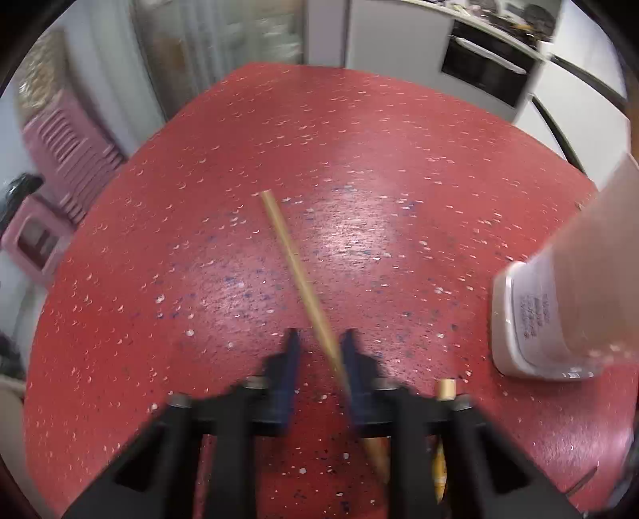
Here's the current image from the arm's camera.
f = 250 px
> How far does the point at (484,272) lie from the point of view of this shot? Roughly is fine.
15 cm or so.
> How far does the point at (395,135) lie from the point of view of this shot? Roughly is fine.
21 cm or so.
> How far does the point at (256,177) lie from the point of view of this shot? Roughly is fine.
18 cm or so.
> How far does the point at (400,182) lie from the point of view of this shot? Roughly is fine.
18 cm or so.
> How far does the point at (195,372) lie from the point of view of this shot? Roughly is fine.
12 cm or so.
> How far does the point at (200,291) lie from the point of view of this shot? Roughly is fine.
14 cm or so.
